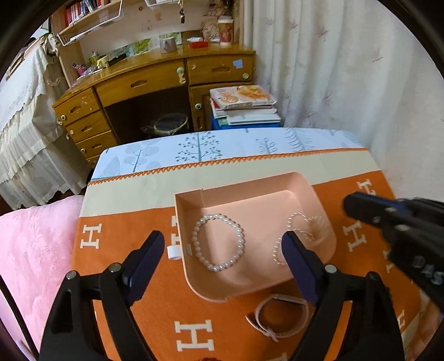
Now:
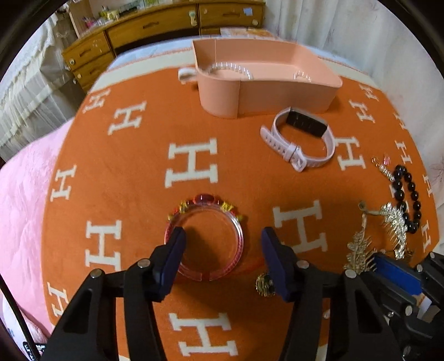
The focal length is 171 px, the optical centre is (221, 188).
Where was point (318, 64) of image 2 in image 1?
[316, 206]
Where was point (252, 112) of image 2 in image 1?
hidden
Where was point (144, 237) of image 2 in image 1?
out of view
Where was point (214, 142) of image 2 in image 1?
[209, 322]
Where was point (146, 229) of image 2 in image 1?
out of view
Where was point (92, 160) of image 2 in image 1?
hidden
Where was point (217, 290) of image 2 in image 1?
out of view
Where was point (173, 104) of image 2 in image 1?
[168, 276]
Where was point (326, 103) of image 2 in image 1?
hidden
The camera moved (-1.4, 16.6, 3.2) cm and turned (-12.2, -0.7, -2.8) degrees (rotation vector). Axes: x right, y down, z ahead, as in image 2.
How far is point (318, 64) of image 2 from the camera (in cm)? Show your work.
In image 1: (316, 206)
Lens distortion: too large to triangulate
Depth ≈ 16.6 cm
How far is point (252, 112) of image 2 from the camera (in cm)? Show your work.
In image 1: hidden, so can't triangulate
Depth ≈ 16.5 cm
